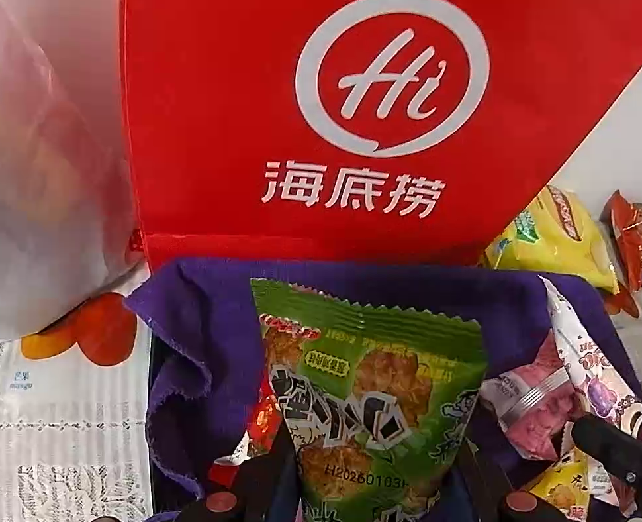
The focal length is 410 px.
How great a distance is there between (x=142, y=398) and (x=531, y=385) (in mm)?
226

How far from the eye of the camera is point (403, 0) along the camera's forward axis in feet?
0.42

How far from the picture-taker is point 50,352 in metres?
0.20

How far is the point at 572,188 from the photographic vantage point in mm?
393

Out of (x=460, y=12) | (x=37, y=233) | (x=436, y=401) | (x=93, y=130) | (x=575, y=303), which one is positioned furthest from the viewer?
(x=575, y=303)

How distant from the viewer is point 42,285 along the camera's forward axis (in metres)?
0.18

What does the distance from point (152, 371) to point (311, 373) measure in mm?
121

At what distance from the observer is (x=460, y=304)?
0.27 metres

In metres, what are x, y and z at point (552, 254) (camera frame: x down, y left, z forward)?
(-0.010, -0.190, 0.300)

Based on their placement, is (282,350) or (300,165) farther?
(300,165)

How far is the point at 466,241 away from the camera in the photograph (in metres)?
0.25

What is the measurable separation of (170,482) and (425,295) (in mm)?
194

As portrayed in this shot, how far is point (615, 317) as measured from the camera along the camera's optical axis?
1.091ft

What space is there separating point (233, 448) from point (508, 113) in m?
0.21

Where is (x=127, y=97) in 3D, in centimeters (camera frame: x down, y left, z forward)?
(-6.9, 8.0, 14.5)

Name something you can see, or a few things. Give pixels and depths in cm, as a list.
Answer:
- green snack packet (370,391): 8.5 cm
- purple cloth-lined box (192,338): 20.7 cm
- pink packet (589,371): 15.0 cm
- red paper bag (377,80): 15.8 cm

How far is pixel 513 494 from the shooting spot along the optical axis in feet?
0.22

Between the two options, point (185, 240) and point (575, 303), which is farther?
point (575, 303)
